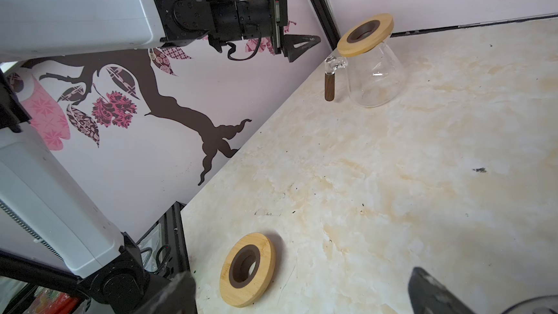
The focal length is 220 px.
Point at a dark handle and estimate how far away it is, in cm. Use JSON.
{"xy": [330, 77], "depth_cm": 45.0}
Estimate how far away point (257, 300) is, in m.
0.316
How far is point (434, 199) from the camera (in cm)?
27.0
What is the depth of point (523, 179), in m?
0.234
